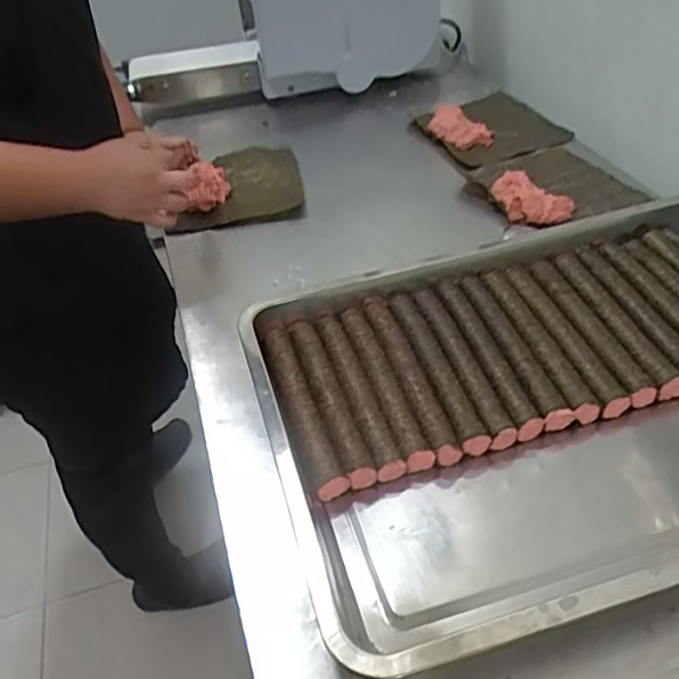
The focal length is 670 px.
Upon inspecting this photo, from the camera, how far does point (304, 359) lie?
23.99 inches

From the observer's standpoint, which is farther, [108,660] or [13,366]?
[108,660]

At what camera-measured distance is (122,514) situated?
1161 mm

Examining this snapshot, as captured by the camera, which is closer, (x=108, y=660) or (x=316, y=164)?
(x=316, y=164)

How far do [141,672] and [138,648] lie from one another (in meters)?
0.04

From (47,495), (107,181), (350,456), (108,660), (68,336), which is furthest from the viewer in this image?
(47,495)

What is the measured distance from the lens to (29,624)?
129.3 centimetres

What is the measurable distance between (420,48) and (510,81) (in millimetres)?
160

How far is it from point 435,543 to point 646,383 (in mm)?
232

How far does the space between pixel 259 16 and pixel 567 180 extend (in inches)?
18.84

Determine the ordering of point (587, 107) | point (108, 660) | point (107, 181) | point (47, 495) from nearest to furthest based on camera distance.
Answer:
point (107, 181) → point (587, 107) → point (108, 660) → point (47, 495)

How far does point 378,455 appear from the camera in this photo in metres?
0.54

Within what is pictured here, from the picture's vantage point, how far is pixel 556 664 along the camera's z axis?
428 mm

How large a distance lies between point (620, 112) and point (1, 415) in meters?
1.53

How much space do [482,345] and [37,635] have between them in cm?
113.2

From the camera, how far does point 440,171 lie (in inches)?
36.54

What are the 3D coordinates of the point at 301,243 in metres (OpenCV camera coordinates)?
(-0.049, -0.123, 0.852)

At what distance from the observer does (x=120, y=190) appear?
666 mm

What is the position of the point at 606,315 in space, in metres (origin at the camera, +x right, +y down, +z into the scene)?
(0.253, -0.023, 0.630)

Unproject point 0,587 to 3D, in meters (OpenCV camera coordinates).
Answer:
(-0.689, 0.504, 1.355)

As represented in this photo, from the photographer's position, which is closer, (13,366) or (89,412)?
(13,366)

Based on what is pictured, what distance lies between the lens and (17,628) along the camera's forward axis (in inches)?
50.86

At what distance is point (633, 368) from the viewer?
577mm
